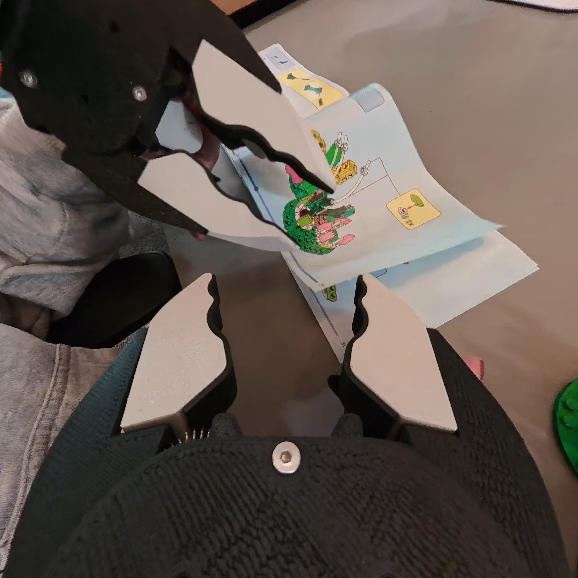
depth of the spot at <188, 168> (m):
0.124
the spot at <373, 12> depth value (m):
0.301
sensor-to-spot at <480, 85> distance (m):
0.216
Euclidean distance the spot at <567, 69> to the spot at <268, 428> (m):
0.367
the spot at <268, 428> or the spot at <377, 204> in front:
spot at <268, 428>
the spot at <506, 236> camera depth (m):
0.158
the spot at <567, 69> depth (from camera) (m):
0.203
